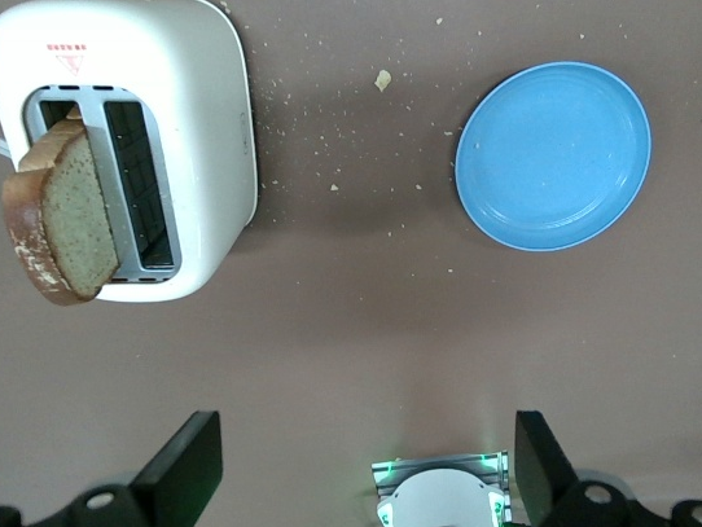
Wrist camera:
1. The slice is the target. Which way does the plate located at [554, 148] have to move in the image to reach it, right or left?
left
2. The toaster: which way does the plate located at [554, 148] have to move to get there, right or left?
left
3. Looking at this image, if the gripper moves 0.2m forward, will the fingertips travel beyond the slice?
Yes
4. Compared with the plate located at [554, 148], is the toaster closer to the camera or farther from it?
closer
